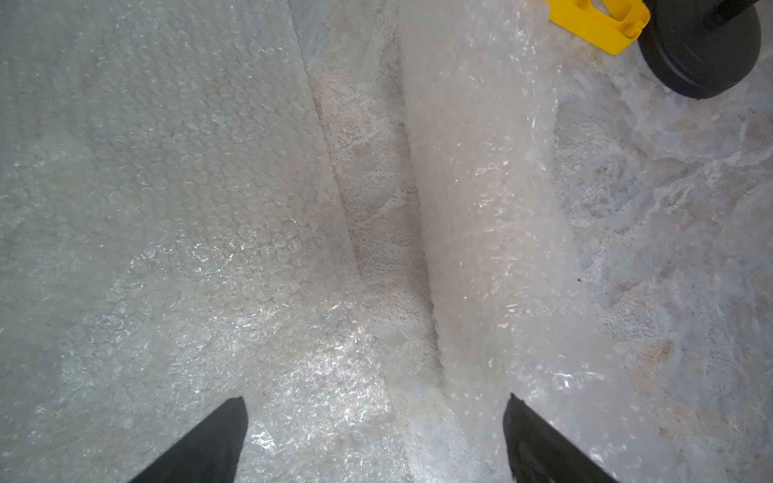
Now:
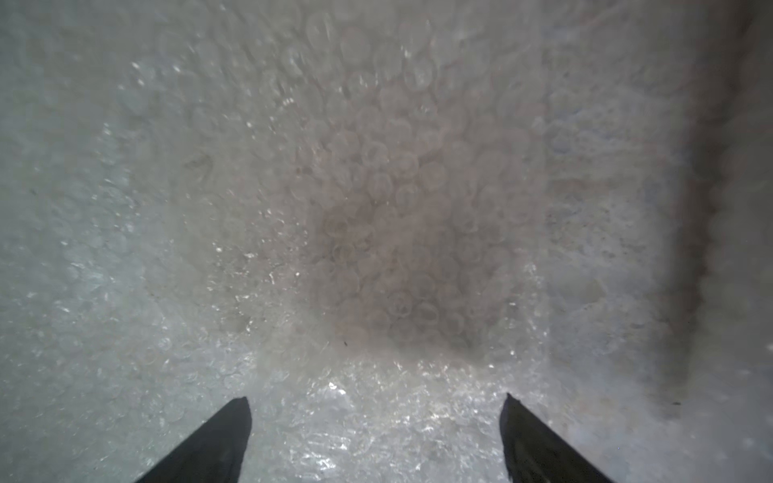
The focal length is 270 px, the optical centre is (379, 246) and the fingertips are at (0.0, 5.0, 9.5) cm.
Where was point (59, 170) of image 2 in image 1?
[74, 307]
